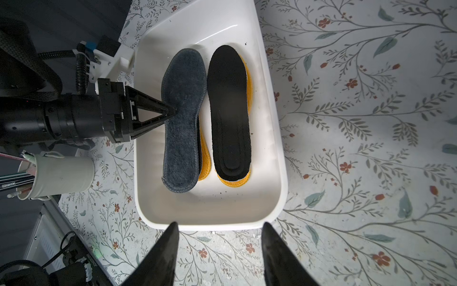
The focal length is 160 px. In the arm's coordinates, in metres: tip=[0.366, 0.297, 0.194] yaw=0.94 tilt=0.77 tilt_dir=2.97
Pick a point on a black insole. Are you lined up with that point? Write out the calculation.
Black insole: pixel (228, 111)
Going straight down, the gripper lands at: (265, 199)
Error right in the picture ~ -0.053 m
Error up in the picture ~ 0.133 m
Picture right, in the arm's axes = (cos(yaw), sin(yaw)) = (cos(0.94), sin(0.94)) = (0.590, 0.808)
Picture up, in the arm's axes = (-sin(yaw), cos(yaw)) = (-0.808, 0.590)
Move = error right * picture right + error up * picture up = -0.053 * (0.590, 0.808) + 0.133 * (-0.808, 0.590) = (-0.139, 0.036) m
Goal = tip + move = (0.366, 0.297) + (-0.139, 0.036) = (0.227, 0.333) m
Distance to move = sqrt((-0.139)**2 + 0.036**2) = 0.144 m
Lined up (within 0.02 m)? 0.144 >= 0.02, so no
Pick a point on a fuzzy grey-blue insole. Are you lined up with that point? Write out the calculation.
Fuzzy grey-blue insole: pixel (184, 119)
Going straight down, the gripper lands at: (265, 199)
Error right in the picture ~ -0.137 m
Error up in the picture ~ 0.129 m
Picture right, in the arm's axes = (cos(yaw), sin(yaw)) = (cos(0.94), sin(0.94)) = (0.590, 0.808)
Picture up, in the arm's axes = (-sin(yaw), cos(yaw)) = (-0.808, 0.590)
Move = error right * picture right + error up * picture up = -0.137 * (0.590, 0.808) + 0.129 * (-0.808, 0.590) = (-0.185, -0.035) m
Goal = tip + move = (0.366, 0.297) + (-0.185, -0.035) = (0.181, 0.262) m
Distance to move = sqrt((-0.185)**2 + (-0.035)**2) = 0.188 m
Lined up (within 0.02 m)? 0.188 >= 0.02, so no
